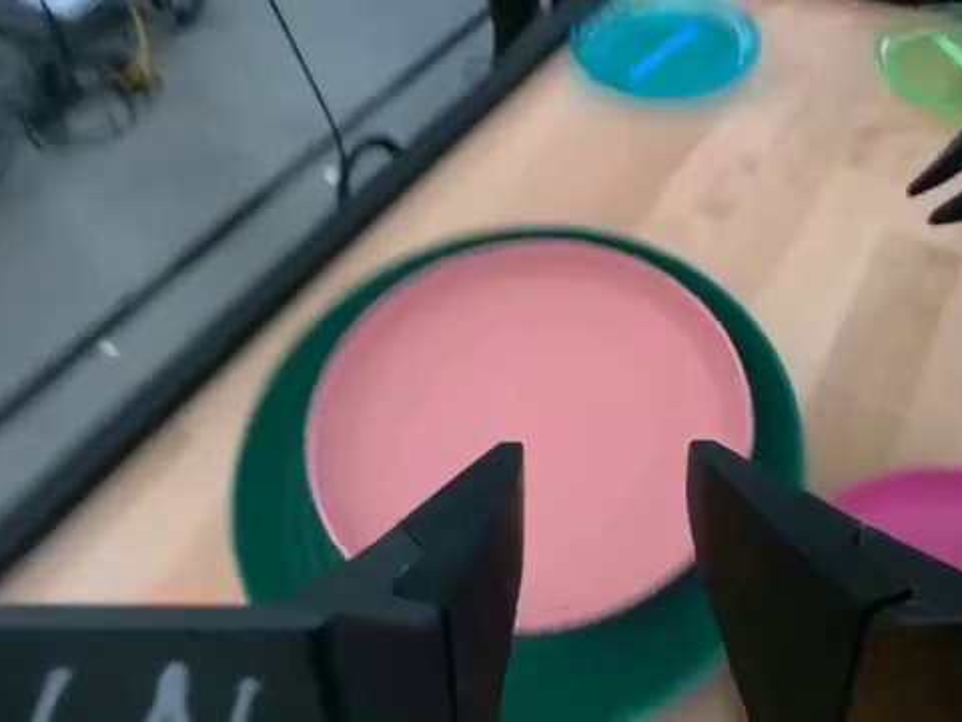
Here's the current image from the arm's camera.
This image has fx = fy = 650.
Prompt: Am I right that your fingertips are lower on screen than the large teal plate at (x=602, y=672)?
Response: no

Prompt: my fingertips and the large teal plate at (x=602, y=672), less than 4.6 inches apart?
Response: no

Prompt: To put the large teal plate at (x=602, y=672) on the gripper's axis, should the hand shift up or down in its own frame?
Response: down

